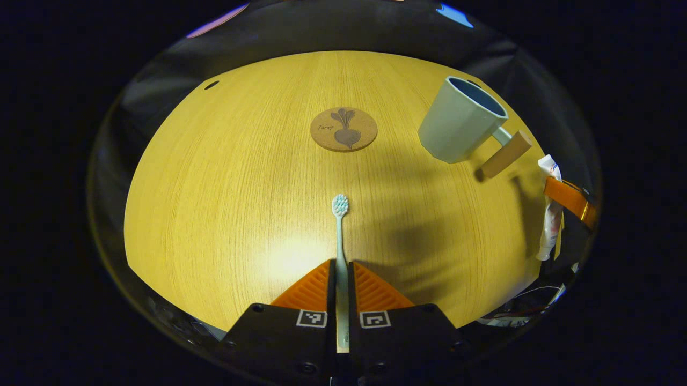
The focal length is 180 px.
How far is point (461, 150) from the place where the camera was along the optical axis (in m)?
0.152

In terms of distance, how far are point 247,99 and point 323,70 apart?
0.183m

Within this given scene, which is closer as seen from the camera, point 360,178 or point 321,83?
point 360,178

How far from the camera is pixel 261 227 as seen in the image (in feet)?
0.476

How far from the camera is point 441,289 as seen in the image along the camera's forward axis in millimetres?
125

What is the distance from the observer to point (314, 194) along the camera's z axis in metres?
0.159

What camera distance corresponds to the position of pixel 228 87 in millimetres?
265

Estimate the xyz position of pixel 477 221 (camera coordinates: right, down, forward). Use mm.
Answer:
(152, 30, 150)

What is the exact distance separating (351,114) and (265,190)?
15.4 centimetres

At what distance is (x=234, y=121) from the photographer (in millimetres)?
206

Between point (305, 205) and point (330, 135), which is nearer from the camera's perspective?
point (305, 205)

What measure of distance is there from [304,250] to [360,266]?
51 millimetres

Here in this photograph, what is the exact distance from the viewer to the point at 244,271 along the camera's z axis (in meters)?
0.128

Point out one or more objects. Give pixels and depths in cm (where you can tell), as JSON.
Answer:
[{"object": "cup", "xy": [461, 125], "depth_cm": 12.3}, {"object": "counter", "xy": [214, 188], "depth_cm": 15.9}, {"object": "toothbrush", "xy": [341, 207], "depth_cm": 15.3}, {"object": "toothpaste", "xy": [548, 208]}, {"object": "coaster", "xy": [344, 128], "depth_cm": 19.0}]

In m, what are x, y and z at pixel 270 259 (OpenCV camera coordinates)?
(-0.065, 0.062, 0.134)

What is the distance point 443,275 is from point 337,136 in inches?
7.97

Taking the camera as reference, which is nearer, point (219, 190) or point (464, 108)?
point (464, 108)

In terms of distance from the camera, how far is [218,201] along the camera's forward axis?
0.153m
